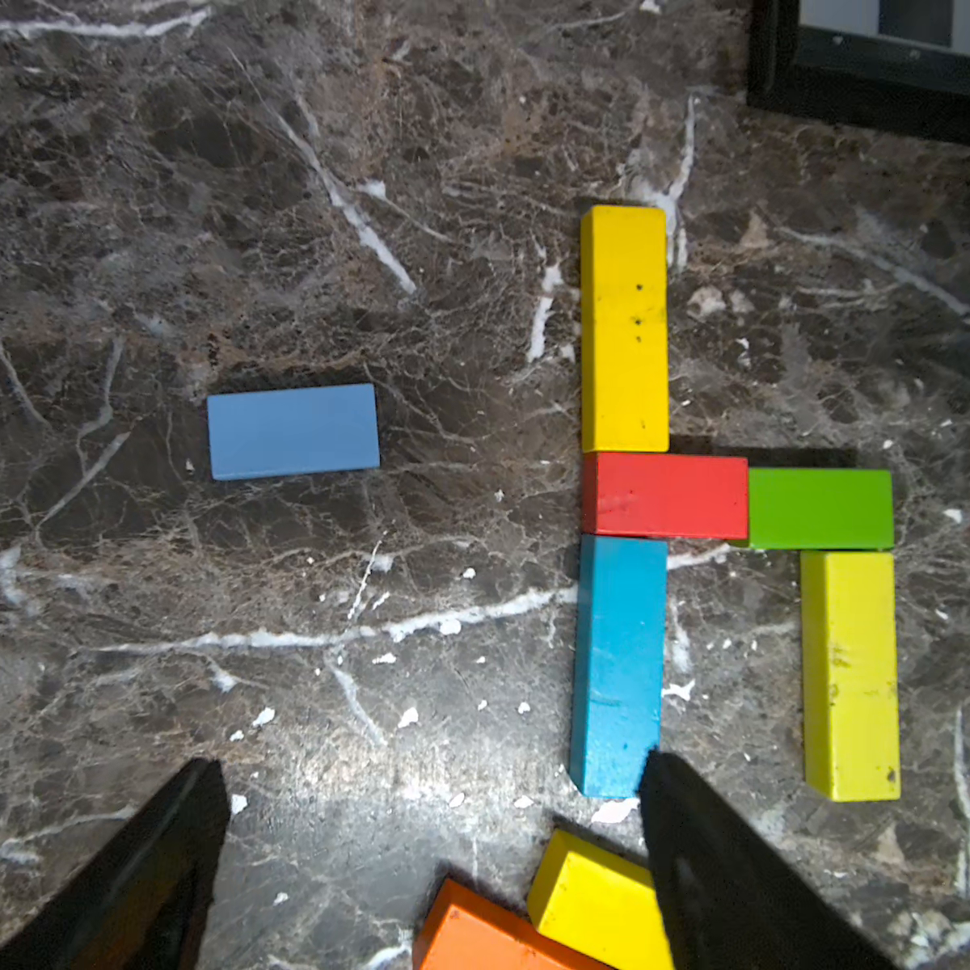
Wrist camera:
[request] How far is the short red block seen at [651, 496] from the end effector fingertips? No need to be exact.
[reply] 15 cm
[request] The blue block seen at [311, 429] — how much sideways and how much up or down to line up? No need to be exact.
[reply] Left by 4 cm and up by 1 cm
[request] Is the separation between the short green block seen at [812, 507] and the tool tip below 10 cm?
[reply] No
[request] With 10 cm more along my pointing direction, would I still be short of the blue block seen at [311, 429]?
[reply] Yes
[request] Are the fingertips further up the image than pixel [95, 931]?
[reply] Yes
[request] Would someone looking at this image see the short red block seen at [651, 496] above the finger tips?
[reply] Yes
